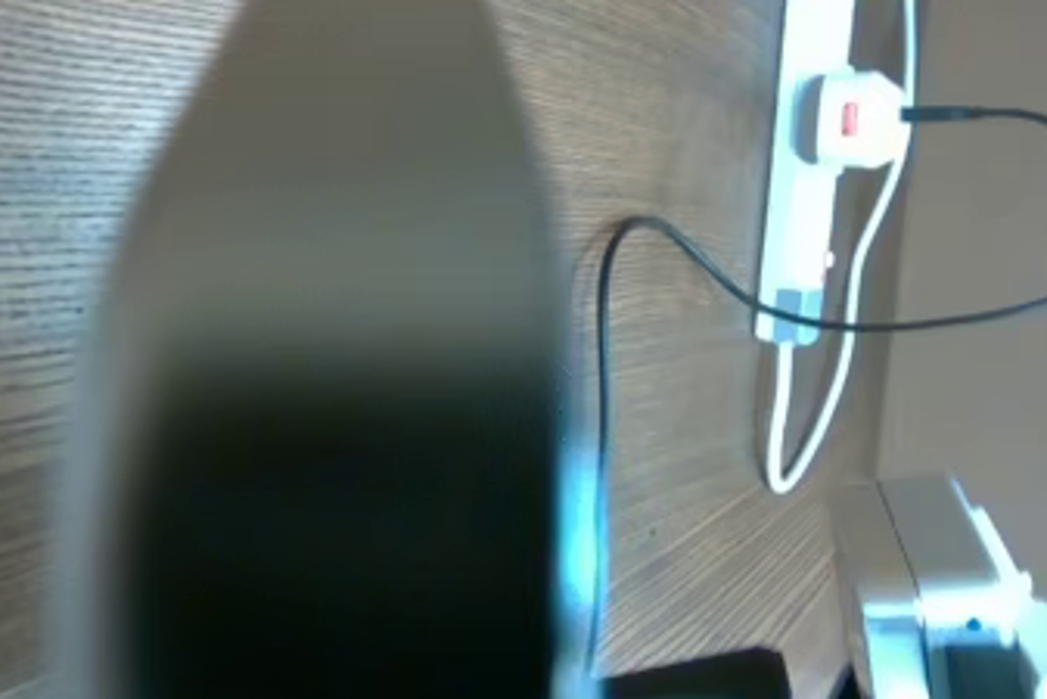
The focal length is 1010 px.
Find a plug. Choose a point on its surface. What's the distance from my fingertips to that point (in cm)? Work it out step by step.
Where the fingertips would meet: at (365, 676), depth ~ 9.5 cm
Plug: at (859, 135), depth ~ 51.5 cm
Ahead = object depth - fingertip depth = 51.5 - 9.5 = 42.0 cm
Right of the fingertips ~ 24.9 cm
Down from the fingertips ~ -12.9 cm
Total distance = sqrt(ahead**2 + right**2 + down**2) = sqrt(42.0**2 + 24.9**2 + (-12.9)**2) = 50.5 cm
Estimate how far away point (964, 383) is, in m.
0.841
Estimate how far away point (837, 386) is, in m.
0.721
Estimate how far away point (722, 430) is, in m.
0.534
